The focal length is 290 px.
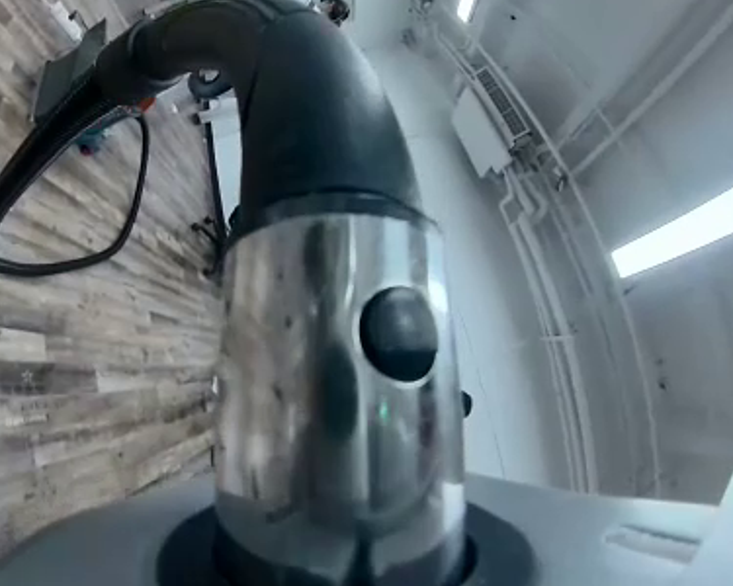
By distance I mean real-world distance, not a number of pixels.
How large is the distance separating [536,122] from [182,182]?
309.5cm

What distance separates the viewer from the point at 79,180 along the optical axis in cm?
89.5

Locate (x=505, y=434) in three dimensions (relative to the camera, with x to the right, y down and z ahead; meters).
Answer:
(1.421, 1.398, 2.676)

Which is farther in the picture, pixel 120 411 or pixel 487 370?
pixel 487 370

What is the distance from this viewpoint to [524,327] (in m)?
2.94

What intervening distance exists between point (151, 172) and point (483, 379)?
3304 millimetres

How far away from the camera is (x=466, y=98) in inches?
112.42

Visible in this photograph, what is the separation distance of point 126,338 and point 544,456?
370.4cm

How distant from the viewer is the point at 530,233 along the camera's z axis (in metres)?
2.58

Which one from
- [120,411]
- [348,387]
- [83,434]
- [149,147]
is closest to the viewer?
[348,387]

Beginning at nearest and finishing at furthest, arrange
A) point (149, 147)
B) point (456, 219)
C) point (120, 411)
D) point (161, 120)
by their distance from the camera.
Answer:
point (120, 411) < point (149, 147) < point (161, 120) < point (456, 219)

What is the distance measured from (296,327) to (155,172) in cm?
230.9

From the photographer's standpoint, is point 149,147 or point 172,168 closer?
point 149,147

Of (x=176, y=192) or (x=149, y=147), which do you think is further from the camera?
(x=176, y=192)

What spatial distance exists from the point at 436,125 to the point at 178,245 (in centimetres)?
324.2

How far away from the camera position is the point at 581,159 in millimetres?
2407

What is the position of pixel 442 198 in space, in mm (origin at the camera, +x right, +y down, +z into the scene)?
(849, -1046, 3187)

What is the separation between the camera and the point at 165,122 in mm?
1942

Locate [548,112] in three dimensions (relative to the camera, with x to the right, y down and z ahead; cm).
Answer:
(188.9, -184.8, 257.3)

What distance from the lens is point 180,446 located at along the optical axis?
3.965ft

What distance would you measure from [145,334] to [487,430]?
2.96 m

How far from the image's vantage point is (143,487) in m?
0.84

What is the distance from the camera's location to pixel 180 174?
2140 mm
